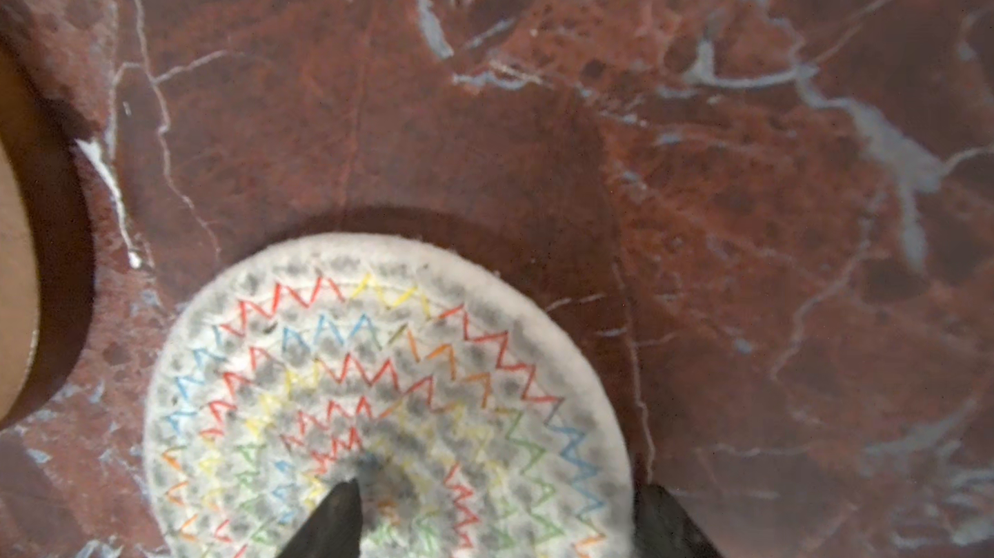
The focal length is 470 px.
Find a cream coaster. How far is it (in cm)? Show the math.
Position in the image: (383, 395)
Edges: (143, 441), (623, 441)
Size in the image = 623 − 143 = 480 px
Physical size ≈ 10.2 cm
Depth = focal length × physical size / size in the image = 470 × 10.2 / 480 = 10.0 cm
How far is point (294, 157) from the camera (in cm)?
9.2
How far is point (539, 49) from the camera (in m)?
0.081
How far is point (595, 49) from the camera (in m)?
0.079
